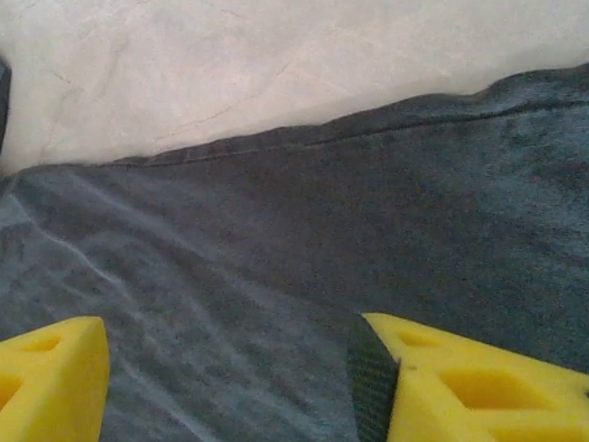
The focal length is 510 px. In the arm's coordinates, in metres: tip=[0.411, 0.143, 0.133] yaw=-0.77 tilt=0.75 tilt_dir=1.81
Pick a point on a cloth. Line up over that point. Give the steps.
Cloth: pixel (478, 218)
Spot straight below the gripper: (429, 223)
Offset right in the image ≈ 0.017 m
Offset up in the image ≈ 0.004 m
Image right, in the arm's axes = (cos(yaw), sin(yaw)) = (cos(-0.77), sin(-0.77)) = (0.718, -0.696)
Image up, in the arm's axes = (-sin(yaw), cos(yaw)) = (0.696, 0.718)
Move = offset right * image right + offset up * image up = 0.017 * (0.718, -0.696) + 0.004 * (0.696, 0.718) = (0.015, -0.009) m
New position = tip + move = (0.411, 0.143) + (0.015, -0.009) = (0.426, 0.134) m
Length of the move = sqrt(0.015^2 + (-0.009)^2) = 0.017 m
Already lined up (within 0.02 m)? 0.017 < 0.02, so yes
